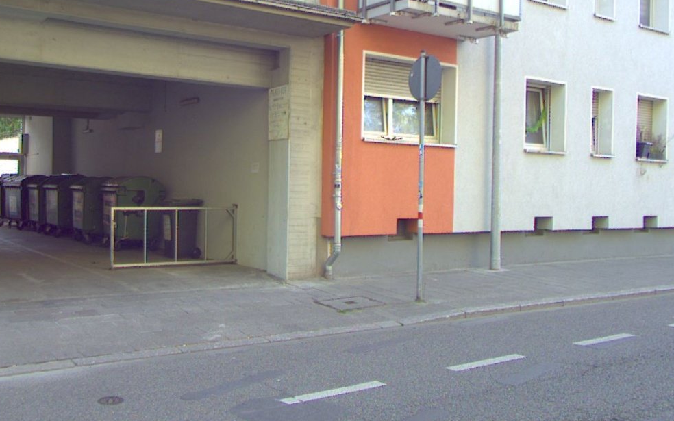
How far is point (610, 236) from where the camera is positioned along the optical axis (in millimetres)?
15836

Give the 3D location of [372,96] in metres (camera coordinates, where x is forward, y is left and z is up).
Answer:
(11.58, -0.56, 1.85)

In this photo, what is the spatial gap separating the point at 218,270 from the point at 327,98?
9.82ft

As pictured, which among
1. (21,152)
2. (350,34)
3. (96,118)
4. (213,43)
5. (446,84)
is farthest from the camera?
(21,152)

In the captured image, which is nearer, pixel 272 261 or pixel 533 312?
pixel 533 312

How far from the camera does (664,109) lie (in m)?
16.7

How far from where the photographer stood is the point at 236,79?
10120 millimetres

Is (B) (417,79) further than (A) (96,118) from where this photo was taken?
No

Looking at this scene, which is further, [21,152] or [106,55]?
[21,152]

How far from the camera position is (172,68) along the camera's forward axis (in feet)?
30.7

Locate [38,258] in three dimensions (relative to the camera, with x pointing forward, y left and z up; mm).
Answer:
(10386, 4843, -768)

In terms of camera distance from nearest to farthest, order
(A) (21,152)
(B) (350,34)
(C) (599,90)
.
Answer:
1. (B) (350,34)
2. (C) (599,90)
3. (A) (21,152)

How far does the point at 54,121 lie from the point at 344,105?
1097 centimetres

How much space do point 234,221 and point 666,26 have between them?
1128 centimetres

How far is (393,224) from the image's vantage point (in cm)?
1188

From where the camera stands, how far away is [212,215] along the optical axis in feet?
39.4

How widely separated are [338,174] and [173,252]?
138 inches

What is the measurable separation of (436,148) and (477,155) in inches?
40.6

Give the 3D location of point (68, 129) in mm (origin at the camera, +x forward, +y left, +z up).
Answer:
(17982, 7534, 2196)

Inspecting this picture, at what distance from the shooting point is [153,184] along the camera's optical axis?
42.5ft

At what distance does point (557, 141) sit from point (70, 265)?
9625mm

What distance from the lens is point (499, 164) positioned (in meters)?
13.0

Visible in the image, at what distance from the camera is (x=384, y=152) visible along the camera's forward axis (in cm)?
1114
